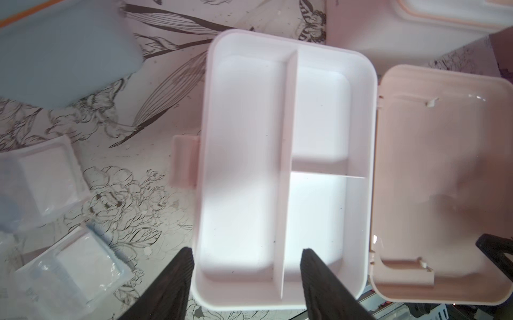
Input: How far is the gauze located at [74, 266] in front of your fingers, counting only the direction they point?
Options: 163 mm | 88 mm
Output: 88 mm
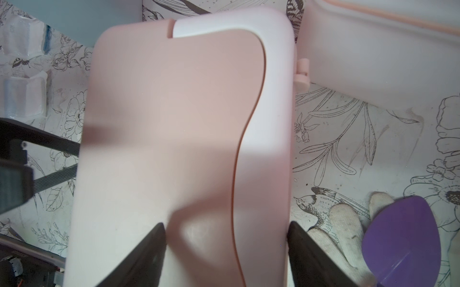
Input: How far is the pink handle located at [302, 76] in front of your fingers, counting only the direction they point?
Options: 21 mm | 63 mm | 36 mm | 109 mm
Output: 36 mm
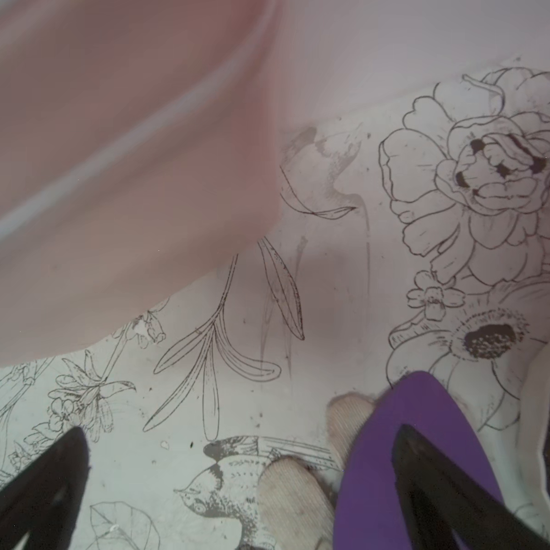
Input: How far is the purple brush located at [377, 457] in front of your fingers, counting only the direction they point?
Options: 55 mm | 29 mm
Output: 29 mm
